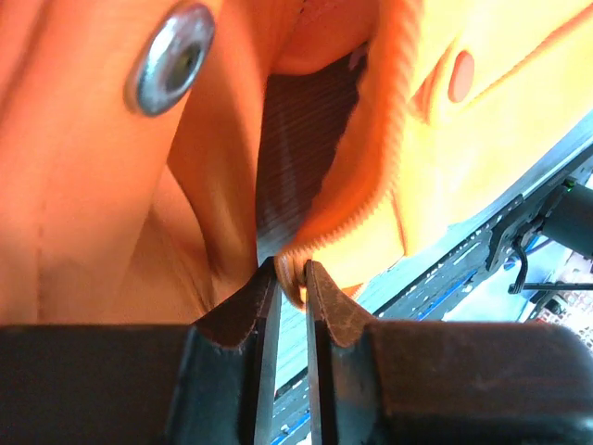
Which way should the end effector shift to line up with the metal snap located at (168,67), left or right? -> From the hand's current position, the metal snap located at (168,67) is to the left.
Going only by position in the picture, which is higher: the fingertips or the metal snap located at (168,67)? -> The metal snap located at (168,67) is higher in the picture.
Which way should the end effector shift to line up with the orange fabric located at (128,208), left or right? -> From the hand's current position, the orange fabric located at (128,208) is to the left.
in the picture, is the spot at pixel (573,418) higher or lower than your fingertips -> The spot at pixel (573,418) is lower in the picture.
